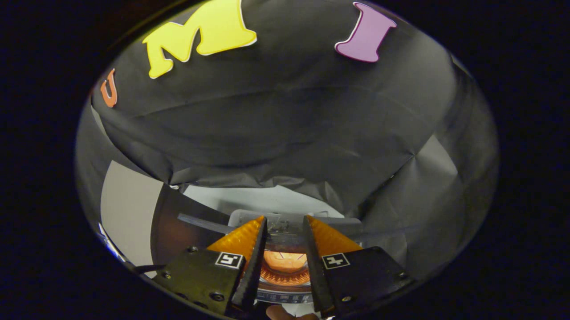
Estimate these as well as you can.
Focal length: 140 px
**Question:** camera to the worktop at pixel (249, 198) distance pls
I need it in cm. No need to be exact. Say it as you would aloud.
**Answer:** Seventy-five centimetres.

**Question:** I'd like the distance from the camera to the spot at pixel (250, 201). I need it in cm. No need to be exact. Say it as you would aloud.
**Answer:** Seventy-four centimetres.

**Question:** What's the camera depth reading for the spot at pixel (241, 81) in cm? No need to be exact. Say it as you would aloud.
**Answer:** Twenty-nine centimetres.

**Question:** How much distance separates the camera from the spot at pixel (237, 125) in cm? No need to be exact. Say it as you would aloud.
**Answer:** Forty-five centimetres.

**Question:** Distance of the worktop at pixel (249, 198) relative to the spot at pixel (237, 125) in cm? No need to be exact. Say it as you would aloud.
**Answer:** Forty-eight centimetres.

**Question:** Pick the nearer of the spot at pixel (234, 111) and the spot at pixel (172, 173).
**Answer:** The spot at pixel (234, 111).

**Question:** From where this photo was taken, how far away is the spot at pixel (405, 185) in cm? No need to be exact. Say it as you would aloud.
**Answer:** Forty-three centimetres.

